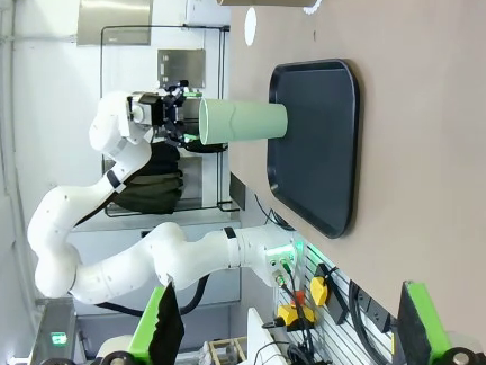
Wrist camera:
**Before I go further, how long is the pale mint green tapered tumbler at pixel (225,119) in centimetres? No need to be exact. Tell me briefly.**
It measures roughly 17 cm.

